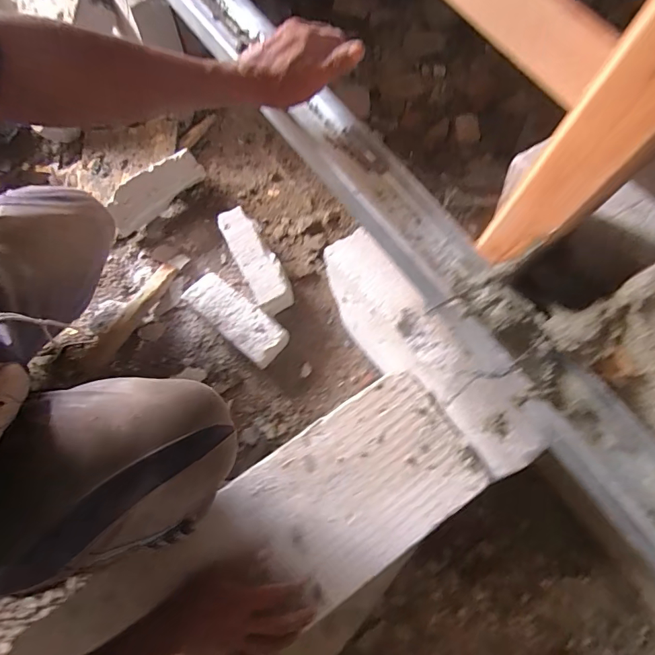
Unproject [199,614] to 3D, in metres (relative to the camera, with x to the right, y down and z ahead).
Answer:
(-0.141, 0.315, 0.481)

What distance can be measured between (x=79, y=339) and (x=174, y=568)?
0.439 m

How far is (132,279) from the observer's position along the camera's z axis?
80.3 cm

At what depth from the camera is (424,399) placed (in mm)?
603

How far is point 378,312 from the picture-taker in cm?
60.1

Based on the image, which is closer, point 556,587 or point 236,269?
point 556,587

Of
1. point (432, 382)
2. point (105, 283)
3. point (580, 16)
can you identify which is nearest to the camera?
point (580, 16)

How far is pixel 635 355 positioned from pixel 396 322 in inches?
10.42

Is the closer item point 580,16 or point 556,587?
point 580,16

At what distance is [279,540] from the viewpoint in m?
0.543

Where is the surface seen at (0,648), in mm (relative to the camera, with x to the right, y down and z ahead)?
(-470, 462, 629)

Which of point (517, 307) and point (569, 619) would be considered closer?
point (517, 307)

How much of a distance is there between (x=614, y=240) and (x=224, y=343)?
1.926 feet

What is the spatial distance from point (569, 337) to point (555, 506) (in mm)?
366

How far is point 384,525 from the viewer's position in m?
0.551

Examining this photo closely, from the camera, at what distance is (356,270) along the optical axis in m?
0.609

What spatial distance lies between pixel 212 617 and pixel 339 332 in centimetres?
45.3

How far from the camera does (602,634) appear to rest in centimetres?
62.4

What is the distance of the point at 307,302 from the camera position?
0.792 metres

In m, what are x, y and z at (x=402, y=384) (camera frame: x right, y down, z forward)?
(0.105, 0.079, 0.610)

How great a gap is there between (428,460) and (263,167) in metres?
0.632

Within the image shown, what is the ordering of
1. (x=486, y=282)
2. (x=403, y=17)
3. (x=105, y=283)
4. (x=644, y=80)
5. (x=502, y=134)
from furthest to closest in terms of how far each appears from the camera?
(x=403, y=17) > (x=502, y=134) > (x=105, y=283) > (x=486, y=282) > (x=644, y=80)

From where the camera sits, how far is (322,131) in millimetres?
528
